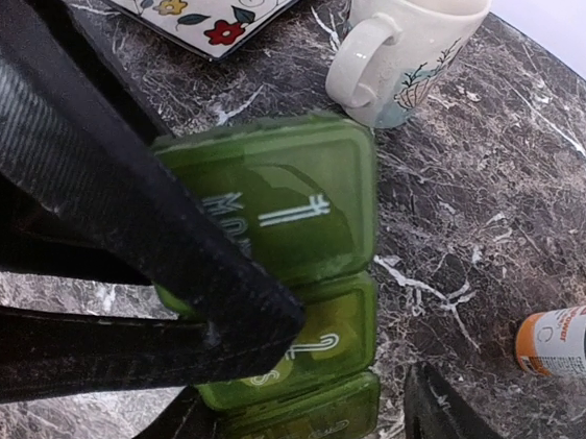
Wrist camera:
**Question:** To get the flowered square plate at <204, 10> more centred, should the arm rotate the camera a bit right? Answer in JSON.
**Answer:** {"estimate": "no"}

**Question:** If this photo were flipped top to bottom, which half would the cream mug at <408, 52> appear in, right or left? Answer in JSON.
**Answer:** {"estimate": "right"}

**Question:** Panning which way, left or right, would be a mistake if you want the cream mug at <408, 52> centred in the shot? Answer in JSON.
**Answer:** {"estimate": "left"}

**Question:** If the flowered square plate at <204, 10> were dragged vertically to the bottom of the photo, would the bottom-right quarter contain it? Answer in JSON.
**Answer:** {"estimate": "no"}

